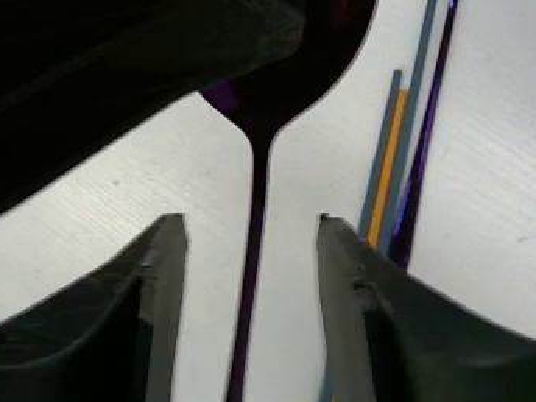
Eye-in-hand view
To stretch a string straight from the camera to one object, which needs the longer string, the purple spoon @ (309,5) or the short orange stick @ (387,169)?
the short orange stick
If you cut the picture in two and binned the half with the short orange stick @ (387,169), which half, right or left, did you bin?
right
